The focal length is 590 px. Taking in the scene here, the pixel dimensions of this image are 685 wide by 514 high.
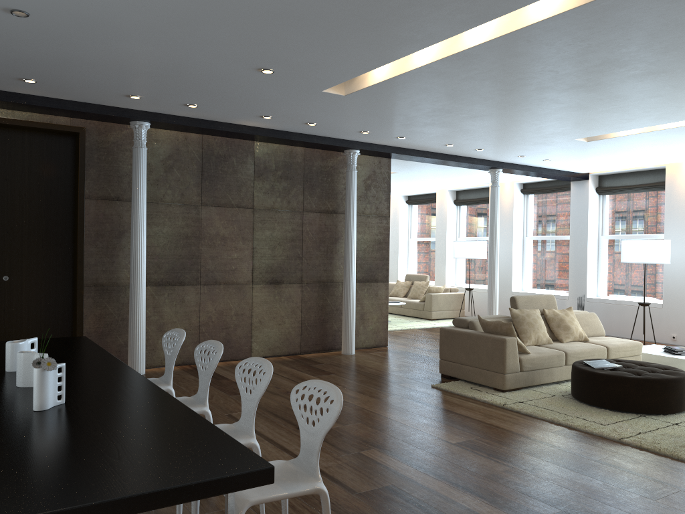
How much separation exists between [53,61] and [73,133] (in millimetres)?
1950

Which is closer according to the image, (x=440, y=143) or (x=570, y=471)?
(x=570, y=471)

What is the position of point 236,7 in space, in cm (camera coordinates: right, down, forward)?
(-68, -159, 378)

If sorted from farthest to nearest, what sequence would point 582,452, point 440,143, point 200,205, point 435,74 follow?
point 440,143
point 200,205
point 435,74
point 582,452

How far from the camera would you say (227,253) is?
769 cm

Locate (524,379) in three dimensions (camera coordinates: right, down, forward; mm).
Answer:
(1929, 1297, 6300)

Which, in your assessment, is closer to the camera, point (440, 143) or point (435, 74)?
point (435, 74)

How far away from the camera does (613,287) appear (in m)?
11.1

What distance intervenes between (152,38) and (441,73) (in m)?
2.37

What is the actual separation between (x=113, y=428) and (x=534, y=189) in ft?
37.6

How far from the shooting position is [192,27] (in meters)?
4.14

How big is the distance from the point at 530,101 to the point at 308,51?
255 centimetres

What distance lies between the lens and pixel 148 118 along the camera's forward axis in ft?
21.9

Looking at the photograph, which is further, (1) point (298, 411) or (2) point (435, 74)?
(2) point (435, 74)

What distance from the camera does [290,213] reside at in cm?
819

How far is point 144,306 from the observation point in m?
6.84

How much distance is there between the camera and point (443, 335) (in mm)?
6900

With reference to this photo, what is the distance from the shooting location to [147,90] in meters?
5.81

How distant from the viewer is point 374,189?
8.98m

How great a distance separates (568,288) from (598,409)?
6.37 m

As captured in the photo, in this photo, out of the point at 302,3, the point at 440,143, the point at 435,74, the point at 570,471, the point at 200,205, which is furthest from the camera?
the point at 440,143

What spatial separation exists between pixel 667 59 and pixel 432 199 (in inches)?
414

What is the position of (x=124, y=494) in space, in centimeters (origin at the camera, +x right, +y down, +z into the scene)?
(-64, 69, 173)
